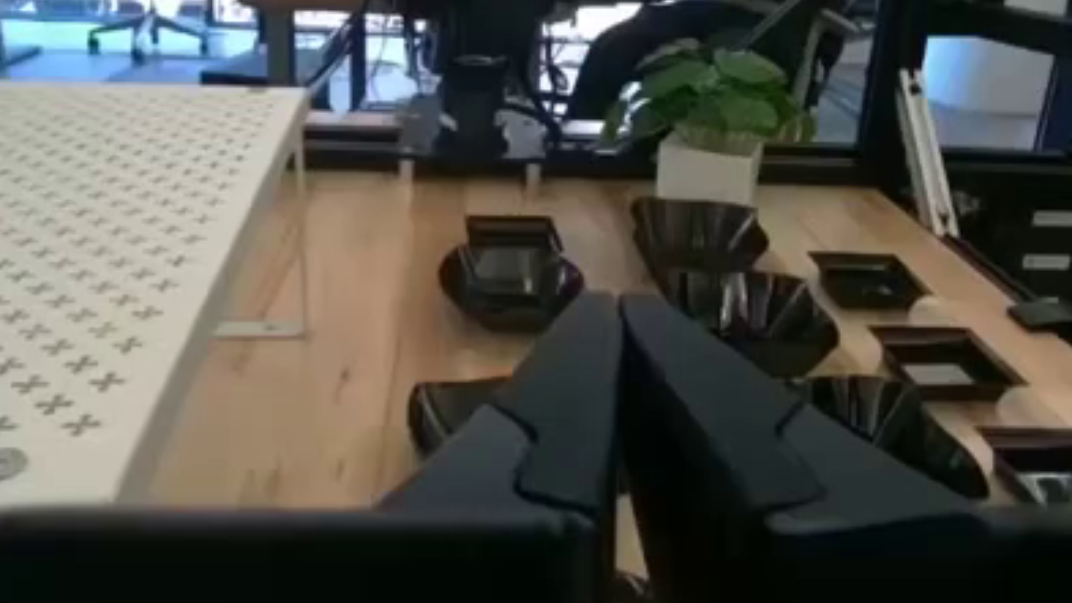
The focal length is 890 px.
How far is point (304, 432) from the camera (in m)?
0.405
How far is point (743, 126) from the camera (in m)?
0.616
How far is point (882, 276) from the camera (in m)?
0.583
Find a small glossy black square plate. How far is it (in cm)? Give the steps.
Location: (936, 356)
Endpoints: (885, 364), (1005, 364)
Apparent size = 1005 − 885 = 120 px
Real size ≈ 6.5 cm
Distance from the camera = focal length × real size / apparent size = 890 × 6.5 / 120 = 48.2 cm
